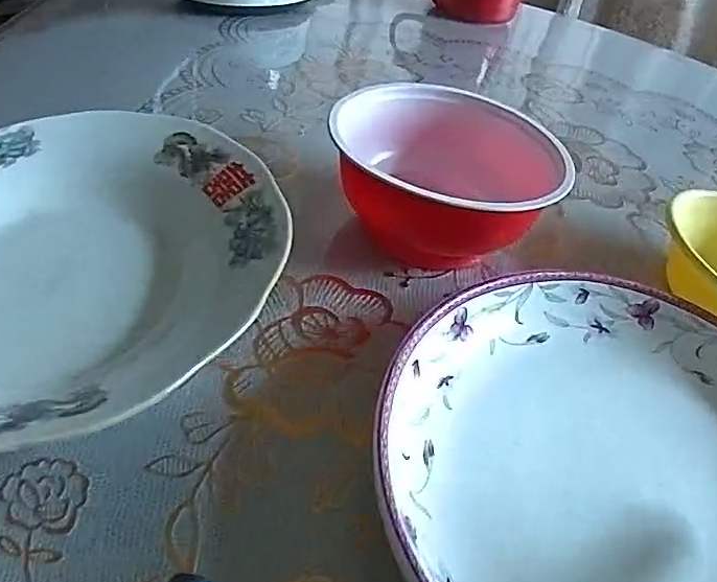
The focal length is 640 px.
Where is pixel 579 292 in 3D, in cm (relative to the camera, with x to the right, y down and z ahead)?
(9.8, -0.1, 27.5)

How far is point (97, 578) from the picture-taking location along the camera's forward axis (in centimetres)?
17.7

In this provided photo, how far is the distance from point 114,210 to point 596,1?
1.733m

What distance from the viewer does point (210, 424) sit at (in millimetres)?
227

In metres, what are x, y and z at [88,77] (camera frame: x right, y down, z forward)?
(-0.204, -0.161, 0.430)

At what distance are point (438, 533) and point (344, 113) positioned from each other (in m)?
0.204

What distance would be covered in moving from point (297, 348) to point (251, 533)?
0.275 feet

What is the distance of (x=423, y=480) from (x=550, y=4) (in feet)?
5.929

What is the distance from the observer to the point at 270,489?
21.0cm

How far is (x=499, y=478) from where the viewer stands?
217 mm

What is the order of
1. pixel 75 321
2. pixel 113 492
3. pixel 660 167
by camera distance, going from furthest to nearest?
pixel 660 167 > pixel 75 321 > pixel 113 492

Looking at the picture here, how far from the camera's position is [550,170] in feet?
1.028

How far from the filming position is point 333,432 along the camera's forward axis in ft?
0.757

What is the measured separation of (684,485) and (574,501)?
0.053 meters

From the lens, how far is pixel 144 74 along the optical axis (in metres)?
0.437

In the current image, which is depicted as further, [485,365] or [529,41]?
[529,41]

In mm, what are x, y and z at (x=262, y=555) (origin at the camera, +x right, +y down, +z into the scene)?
(-33, 82, 191)

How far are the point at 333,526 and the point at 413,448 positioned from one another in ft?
0.122

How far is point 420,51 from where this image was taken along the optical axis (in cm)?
53.3

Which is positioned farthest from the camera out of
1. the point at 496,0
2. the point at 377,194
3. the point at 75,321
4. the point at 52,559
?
the point at 496,0

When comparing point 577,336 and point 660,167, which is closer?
point 577,336

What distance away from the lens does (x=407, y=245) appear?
0.974ft

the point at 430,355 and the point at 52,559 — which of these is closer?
the point at 52,559
